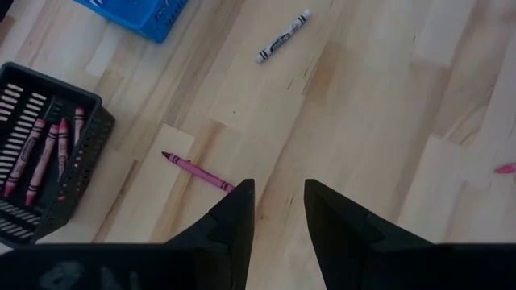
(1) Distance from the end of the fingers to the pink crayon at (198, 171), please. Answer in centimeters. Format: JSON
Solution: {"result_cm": 18.9}
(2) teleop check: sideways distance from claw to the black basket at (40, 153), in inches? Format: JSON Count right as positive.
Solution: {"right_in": -10.3}
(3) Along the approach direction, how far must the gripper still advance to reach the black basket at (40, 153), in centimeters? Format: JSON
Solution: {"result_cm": 17.8}
